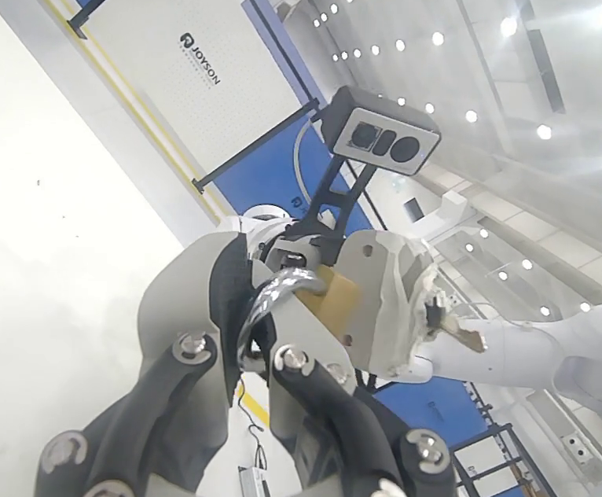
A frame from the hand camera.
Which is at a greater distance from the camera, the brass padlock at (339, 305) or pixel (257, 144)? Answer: Pixel (257, 144), by depth.
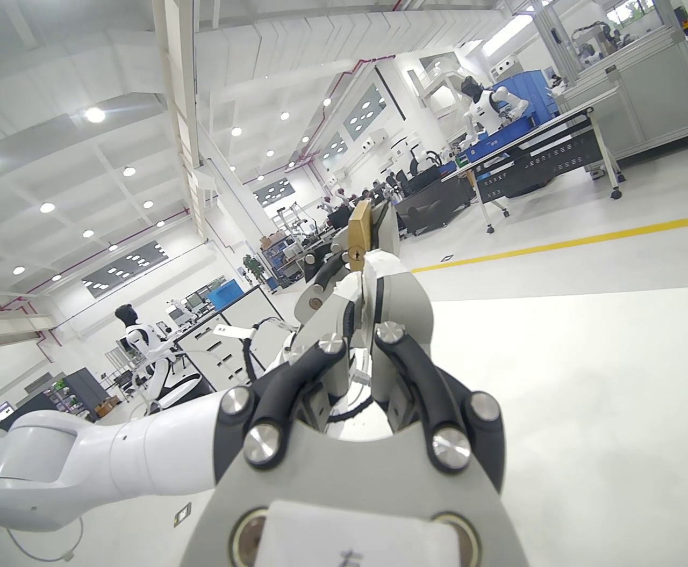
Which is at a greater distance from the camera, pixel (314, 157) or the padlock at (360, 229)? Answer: Pixel (314, 157), by depth.
